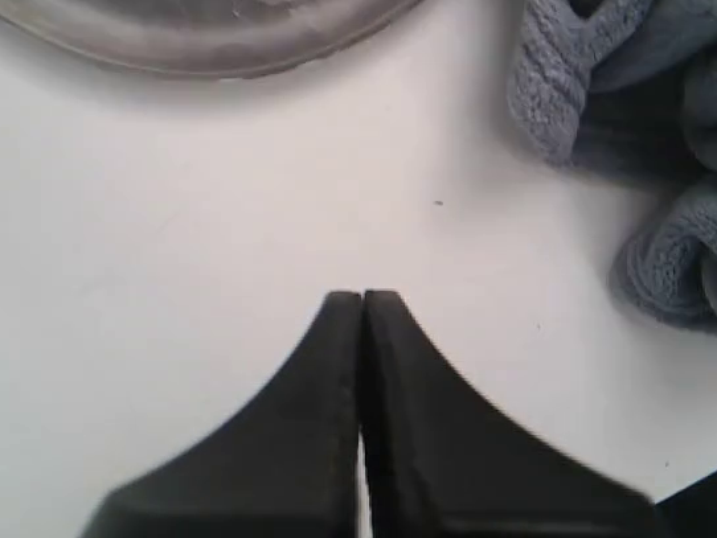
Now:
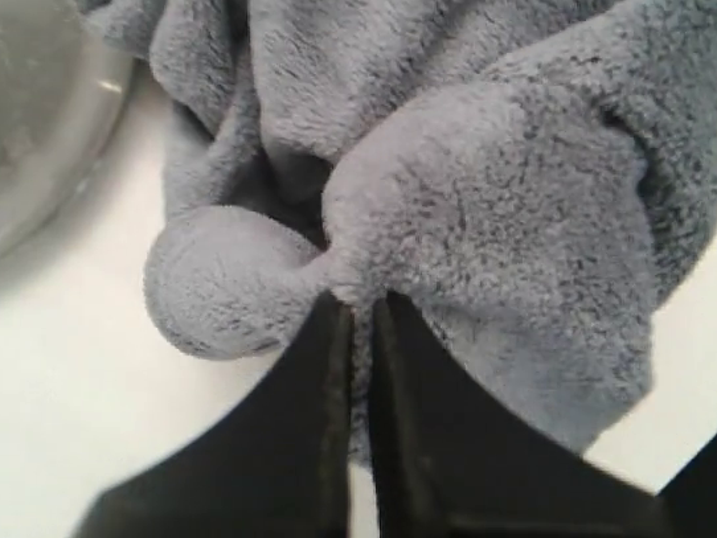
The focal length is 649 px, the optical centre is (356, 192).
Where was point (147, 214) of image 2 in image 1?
[425, 69]
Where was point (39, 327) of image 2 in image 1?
[280, 150]
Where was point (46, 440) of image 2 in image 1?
[249, 261]
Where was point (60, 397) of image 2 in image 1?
[277, 223]
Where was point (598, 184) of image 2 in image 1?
out of view
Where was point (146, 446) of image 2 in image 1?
[343, 291]
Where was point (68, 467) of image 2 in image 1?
[261, 291]
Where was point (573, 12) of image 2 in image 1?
out of view
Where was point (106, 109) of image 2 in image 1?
out of view
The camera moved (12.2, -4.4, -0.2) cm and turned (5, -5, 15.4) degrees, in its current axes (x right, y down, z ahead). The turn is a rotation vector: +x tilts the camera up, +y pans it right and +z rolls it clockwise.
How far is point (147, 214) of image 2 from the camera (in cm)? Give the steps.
Match in image 1: (425, 69)
Lens distortion: small
Corrected for the turn = (425, 69) rotated by (-5, 5, -15.4) degrees = (453, 104)
Disparity in x = 453 - 147 = 306 px
Pixels from centre = 453 - 356 = 97 px
Depth = (focal length * move right - pixels from centre * move ahead) / disparity = (649 * 12.2 - 97 * (-0.2)) / 306 = (7917.8 - (-19.4)) / 306 = 7937.2 / 306 = 25.9 cm
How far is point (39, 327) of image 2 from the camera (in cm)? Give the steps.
Match in image 1: (280, 150)
Lens distortion: small
Corrected for the turn = (280, 150) rotated by (-5, 5, -15.4) degrees = (336, 220)
Disparity in x = 336 - 39 = 297 px
Pixels from centre = 336 - 356 = -20 px
Depth = (focal length * move right - pixels from centre * move ahead) / disparity = (649 * 12.2 - (-20) * (-0.2)) / 297 = (7917.8 - 4) / 297 = 7913.8 / 297 = 26.6 cm
